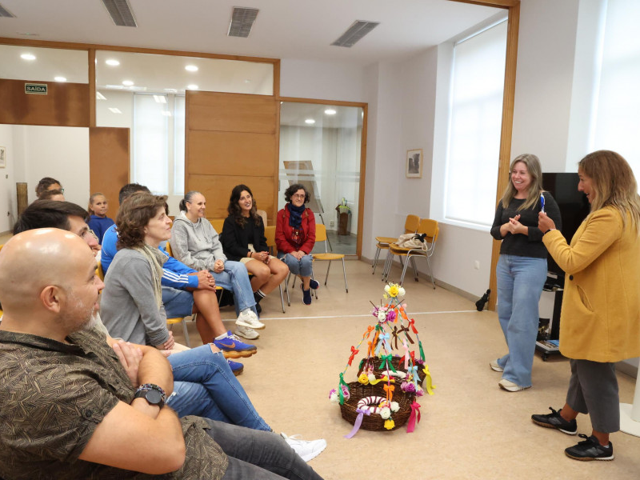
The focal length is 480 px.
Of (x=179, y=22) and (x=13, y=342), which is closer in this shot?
(x=13, y=342)

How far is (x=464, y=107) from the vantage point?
634cm

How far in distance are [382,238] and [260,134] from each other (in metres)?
2.58

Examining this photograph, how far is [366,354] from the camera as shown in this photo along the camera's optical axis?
3.80 metres

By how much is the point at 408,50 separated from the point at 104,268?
5.52 m

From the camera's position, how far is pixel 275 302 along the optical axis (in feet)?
18.1

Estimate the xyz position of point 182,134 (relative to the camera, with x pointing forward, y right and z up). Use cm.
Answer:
(856, -244, 187)

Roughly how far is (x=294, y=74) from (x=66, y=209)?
20.6ft

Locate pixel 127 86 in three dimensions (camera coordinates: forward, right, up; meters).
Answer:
(7.35, -2.94, 2.35)

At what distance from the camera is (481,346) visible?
13.5ft

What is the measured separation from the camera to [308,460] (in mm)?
2386

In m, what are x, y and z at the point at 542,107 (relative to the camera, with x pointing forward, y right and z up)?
(4.51, 2.05, 1.22)

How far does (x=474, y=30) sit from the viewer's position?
19.7 ft

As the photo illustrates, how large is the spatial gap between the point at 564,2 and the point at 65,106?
259 inches

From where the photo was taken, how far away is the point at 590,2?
410 cm

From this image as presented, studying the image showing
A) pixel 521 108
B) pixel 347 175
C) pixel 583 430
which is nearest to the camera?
pixel 583 430

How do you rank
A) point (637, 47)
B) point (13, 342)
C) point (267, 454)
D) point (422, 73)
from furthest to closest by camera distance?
point (422, 73), point (637, 47), point (267, 454), point (13, 342)

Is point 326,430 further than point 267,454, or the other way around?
point 326,430

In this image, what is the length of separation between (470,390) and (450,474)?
1023mm

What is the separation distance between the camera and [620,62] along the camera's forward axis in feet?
13.1

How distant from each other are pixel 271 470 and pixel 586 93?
411cm

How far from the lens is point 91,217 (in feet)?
15.7

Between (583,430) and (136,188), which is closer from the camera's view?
(583,430)
